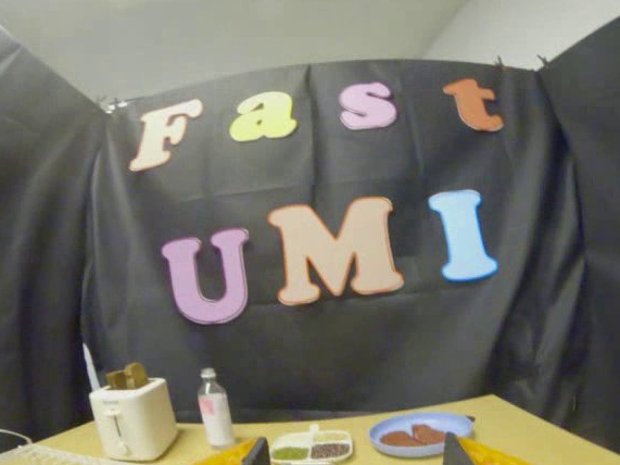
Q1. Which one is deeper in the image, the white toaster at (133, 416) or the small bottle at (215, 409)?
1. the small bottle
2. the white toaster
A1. 1.

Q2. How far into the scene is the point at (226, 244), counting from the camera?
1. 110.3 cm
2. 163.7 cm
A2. 1.

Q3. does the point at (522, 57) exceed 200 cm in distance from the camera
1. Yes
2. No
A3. 2.

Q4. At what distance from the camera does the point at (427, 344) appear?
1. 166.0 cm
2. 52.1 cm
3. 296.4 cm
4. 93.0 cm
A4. 4.

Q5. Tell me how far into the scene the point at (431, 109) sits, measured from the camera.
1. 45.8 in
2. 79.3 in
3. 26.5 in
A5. 1.

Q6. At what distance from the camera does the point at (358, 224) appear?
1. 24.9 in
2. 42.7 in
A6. 2.

